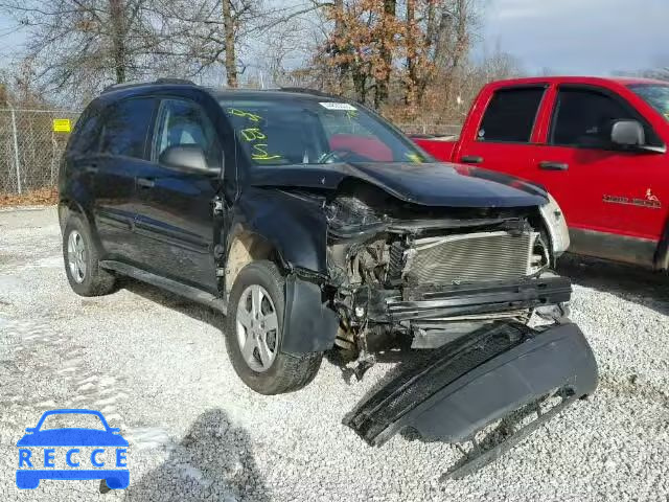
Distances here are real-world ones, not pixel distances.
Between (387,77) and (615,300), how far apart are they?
54.2 feet

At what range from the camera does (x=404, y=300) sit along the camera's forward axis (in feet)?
11.5

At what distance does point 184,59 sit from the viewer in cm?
1934

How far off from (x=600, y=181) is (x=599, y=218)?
32 cm

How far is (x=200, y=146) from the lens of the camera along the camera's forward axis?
4.68 meters

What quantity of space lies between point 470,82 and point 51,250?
19.9 metres

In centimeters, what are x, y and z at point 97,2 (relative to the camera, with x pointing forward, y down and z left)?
(1848, -663, 632)

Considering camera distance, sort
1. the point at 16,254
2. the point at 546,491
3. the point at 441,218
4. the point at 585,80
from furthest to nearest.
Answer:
the point at 16,254 → the point at 585,80 → the point at 441,218 → the point at 546,491

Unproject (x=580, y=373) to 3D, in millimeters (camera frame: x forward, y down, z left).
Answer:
(3686, 654, -1311)

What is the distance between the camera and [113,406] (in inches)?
156

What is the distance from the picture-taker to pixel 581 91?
6.39m

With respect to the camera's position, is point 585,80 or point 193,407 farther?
point 585,80

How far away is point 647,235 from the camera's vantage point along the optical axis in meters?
5.70

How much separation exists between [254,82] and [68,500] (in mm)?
17893

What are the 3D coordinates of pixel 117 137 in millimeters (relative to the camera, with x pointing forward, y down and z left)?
(5816, -953, 1823)

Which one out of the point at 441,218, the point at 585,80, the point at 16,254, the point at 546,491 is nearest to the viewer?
the point at 546,491

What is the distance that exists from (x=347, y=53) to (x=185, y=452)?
19.1 m

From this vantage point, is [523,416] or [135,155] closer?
[523,416]

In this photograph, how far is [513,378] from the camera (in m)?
3.44

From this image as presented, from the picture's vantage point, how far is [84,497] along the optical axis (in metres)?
3.06

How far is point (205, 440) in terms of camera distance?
3566 mm

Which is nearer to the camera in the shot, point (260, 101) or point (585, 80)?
point (260, 101)

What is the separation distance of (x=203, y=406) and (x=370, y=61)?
18458mm
